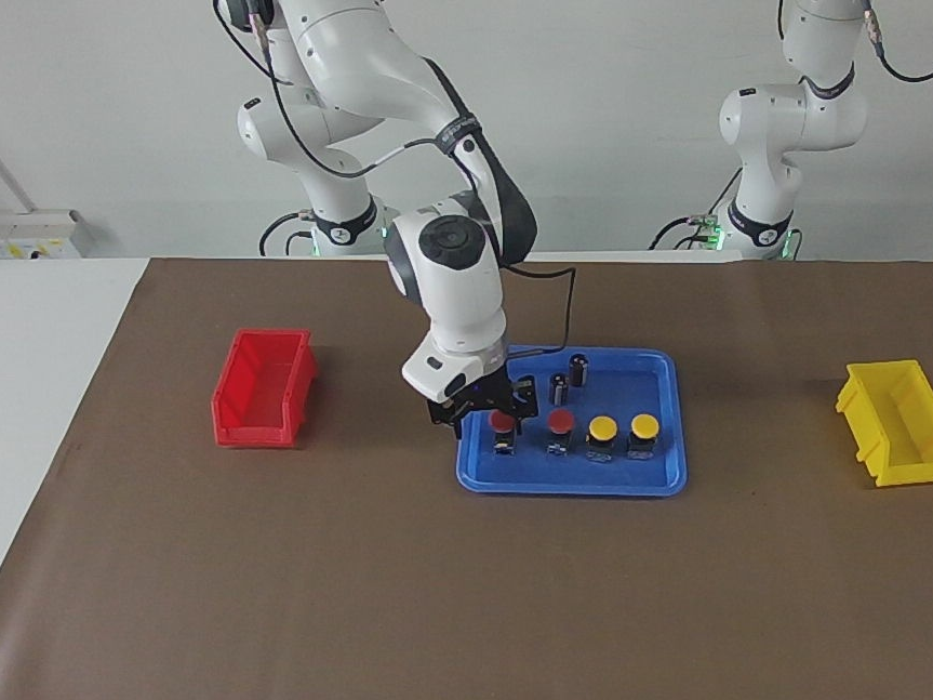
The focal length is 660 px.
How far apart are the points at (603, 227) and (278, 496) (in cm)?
134.7
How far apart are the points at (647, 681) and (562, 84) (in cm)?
136.8
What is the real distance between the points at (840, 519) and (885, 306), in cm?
45.5
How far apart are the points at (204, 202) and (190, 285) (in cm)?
80.3
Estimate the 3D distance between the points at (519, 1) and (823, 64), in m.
0.75
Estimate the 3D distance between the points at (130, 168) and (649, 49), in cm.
137.7
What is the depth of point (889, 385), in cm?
105.3
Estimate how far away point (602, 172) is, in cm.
183.9
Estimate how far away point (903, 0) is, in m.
1.50
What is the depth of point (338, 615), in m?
0.86
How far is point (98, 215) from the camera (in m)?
1.87
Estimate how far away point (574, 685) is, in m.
0.82
